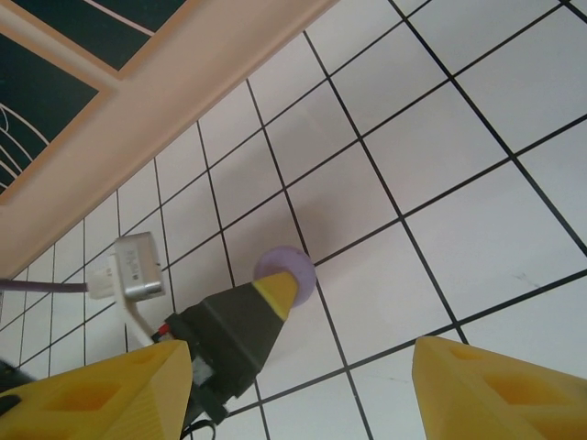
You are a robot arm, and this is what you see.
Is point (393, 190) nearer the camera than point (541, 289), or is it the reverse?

Closer: point (541, 289)

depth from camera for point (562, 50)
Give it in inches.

Its depth is about 11.4 inches.

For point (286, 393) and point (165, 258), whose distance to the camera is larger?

That would be point (165, 258).

